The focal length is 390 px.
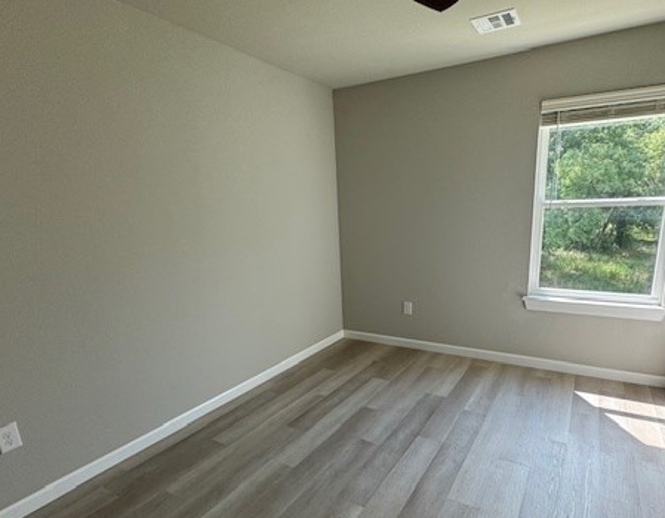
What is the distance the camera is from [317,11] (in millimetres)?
2241

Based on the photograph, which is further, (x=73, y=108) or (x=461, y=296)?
(x=461, y=296)

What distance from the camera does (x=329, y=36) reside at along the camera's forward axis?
257cm

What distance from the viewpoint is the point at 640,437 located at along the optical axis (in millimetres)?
1983

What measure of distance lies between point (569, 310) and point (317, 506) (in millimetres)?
2271

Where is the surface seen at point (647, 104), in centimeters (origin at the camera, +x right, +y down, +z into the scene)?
(201, -97, 240)

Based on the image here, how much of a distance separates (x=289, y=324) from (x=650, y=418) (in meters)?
2.65

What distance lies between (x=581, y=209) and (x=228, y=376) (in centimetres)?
281

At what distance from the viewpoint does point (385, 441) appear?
217 centimetres

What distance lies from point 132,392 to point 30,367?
523mm

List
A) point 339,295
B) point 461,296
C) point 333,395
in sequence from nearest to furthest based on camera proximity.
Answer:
point 333,395, point 461,296, point 339,295

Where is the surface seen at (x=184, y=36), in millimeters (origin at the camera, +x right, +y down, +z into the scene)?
(-822, -1255, 2517)

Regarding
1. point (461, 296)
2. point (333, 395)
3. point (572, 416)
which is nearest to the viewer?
point (572, 416)

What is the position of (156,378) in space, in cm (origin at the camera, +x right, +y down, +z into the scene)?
(-102, 72, 239)

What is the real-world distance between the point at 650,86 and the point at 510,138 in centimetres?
87

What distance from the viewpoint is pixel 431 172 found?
10.8ft

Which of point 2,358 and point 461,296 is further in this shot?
point 461,296

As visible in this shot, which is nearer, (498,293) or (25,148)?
(25,148)

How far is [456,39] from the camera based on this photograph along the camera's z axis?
2585mm

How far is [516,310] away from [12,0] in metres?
3.34

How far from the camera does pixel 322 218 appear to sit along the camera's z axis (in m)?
3.68

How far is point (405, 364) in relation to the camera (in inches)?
127

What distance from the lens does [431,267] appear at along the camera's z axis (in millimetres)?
3410
